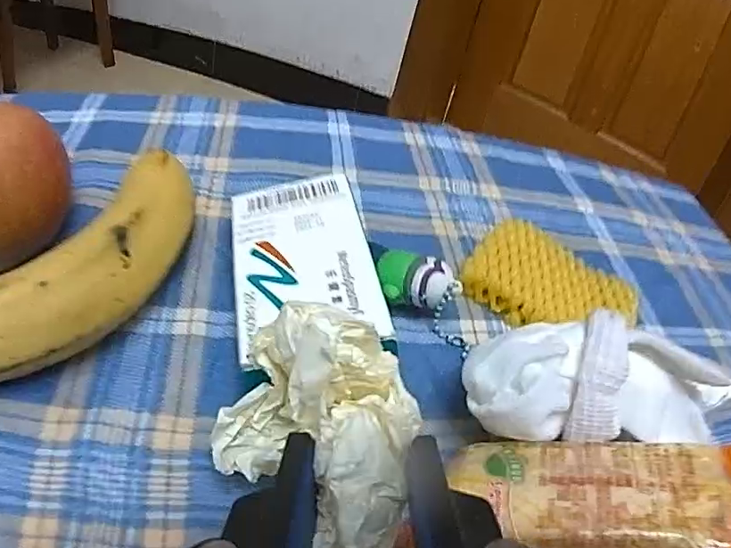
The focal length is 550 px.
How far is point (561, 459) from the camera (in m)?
0.146
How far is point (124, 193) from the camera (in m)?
0.187
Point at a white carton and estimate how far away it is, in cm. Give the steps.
Pixel: (297, 238)
Edge pixels: (234, 282), (370, 255)
Apparent size = √((370 - 234)² + (282 - 255)²) = 139 px
Actual size ≈ 4.8 cm
Distance from the camera = focal length × actual size / apparent size = 550 × 4.8 / 139 = 19.0 cm
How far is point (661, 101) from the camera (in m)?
1.252
